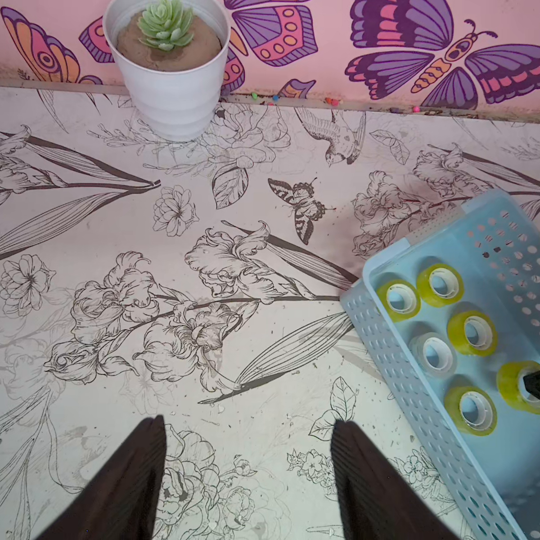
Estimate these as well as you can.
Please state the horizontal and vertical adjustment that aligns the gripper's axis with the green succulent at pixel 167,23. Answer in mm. Left: 84 mm, then up: 153 mm.
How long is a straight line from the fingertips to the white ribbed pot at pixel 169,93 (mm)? About 319 mm.
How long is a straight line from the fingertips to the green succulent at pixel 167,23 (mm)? About 357 mm.
